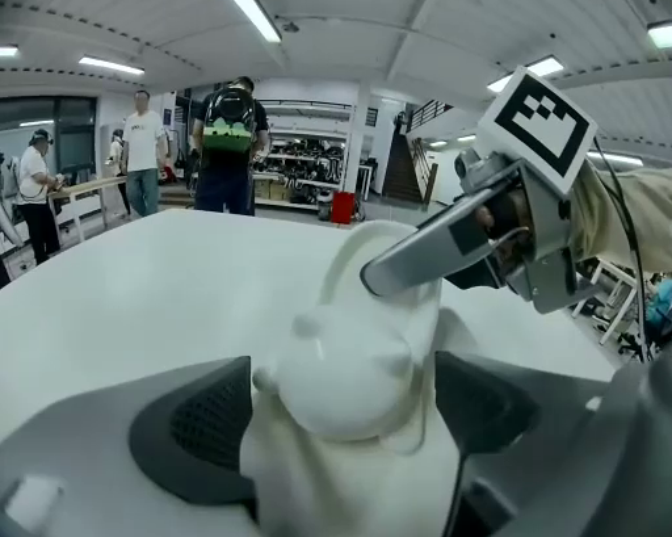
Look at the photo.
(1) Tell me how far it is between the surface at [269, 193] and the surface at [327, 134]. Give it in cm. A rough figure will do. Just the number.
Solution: 141
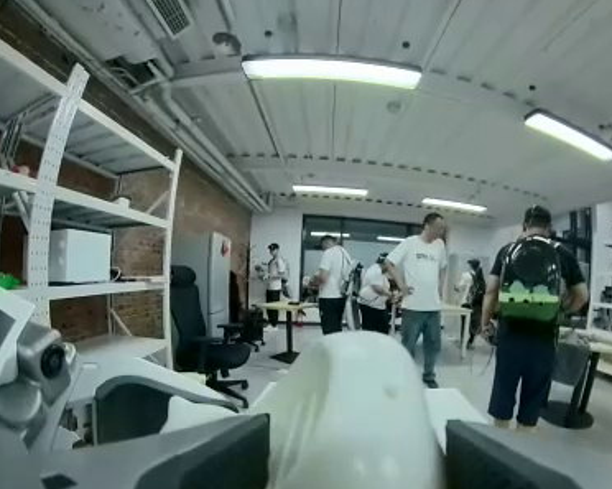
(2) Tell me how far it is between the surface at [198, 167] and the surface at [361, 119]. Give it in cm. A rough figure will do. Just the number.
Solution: 203
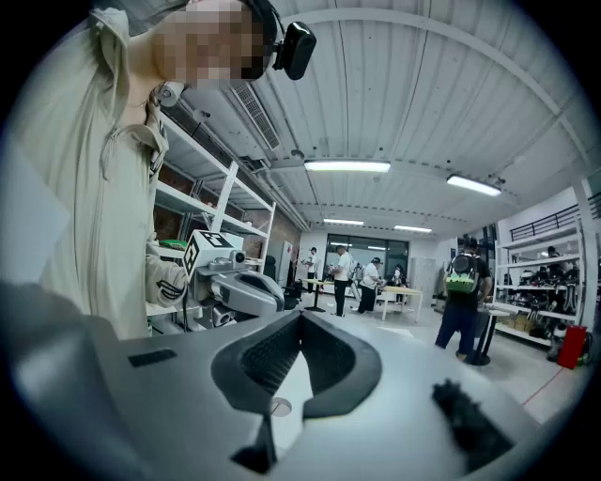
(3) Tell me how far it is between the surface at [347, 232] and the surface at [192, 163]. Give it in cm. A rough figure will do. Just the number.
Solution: 457
